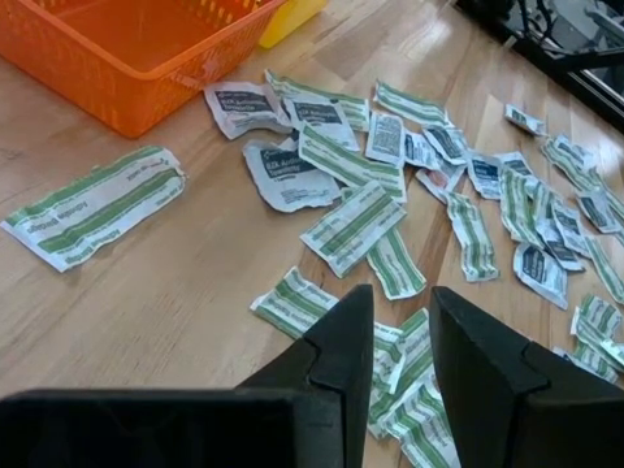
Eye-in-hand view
- lateral delta fingertips to the green-striped adhesive bandage packet at (64, 226)
- 148 mm to the left
- State the distance between the gripper fingertips and the orange basket at (124, 82).
- 169 mm
- How far past the fingertips, in the pointing direction, is the green-striped adhesive bandage packet at (64, 226)?
- 85 mm
